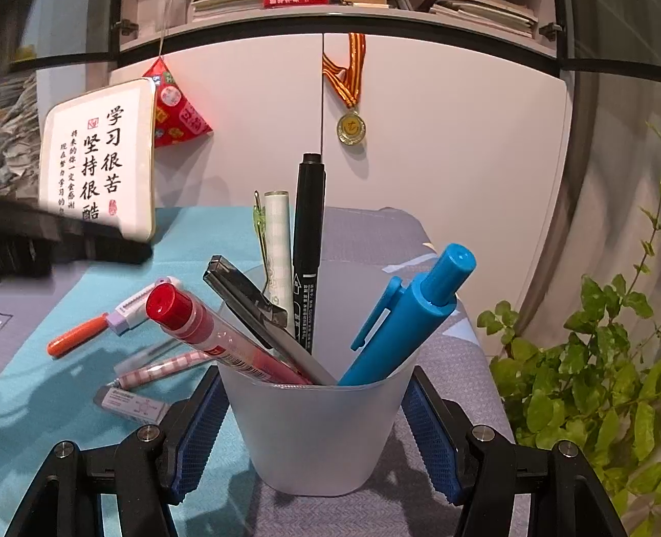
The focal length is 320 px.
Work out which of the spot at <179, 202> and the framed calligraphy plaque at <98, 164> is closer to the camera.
framed calligraphy plaque at <98, 164>
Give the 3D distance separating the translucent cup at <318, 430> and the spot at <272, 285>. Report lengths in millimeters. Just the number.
60
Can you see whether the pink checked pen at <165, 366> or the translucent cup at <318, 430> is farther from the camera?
pink checked pen
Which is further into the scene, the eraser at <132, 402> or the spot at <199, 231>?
spot at <199, 231>
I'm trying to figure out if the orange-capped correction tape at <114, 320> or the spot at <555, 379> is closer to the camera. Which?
orange-capped correction tape at <114, 320>
